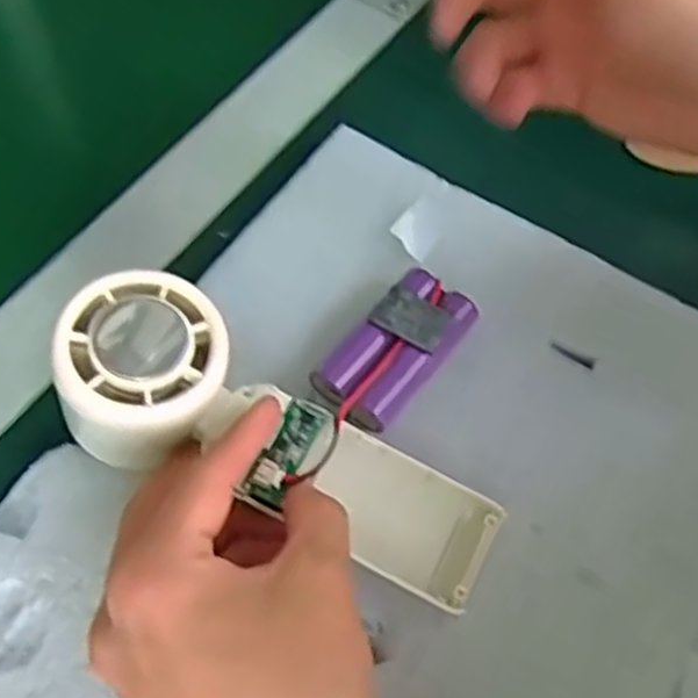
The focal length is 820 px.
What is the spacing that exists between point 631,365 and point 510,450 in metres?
0.067

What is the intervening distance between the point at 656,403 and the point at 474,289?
8.9 cm

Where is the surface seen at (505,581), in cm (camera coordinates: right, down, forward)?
(5.7, 8.4, 29.5)

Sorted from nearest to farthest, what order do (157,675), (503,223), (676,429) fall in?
(157,675) → (676,429) → (503,223)

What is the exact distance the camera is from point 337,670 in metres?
0.221

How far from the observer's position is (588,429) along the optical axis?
32.6cm

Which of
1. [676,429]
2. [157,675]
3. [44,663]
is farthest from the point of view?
[676,429]

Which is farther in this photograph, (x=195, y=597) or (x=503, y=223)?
(x=503, y=223)

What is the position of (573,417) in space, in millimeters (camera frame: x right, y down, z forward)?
(91, 28, 328)

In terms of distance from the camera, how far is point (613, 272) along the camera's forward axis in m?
0.357

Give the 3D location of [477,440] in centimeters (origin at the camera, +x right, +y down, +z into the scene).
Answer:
(5.1, 3.6, 32.2)

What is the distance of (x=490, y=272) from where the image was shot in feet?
1.173

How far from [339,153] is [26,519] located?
0.209m

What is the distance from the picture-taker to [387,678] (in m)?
0.279

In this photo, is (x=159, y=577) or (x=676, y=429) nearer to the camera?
(x=159, y=577)

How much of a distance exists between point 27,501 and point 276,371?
0.113 metres

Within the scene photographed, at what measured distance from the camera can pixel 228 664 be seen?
0.216m

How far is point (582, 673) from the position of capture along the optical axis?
0.915 feet

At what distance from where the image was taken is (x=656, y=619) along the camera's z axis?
285 millimetres

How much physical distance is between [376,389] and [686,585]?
0.436 feet

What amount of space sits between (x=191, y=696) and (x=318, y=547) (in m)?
0.054

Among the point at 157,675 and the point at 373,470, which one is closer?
the point at 157,675

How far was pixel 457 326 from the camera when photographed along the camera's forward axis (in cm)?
32.3
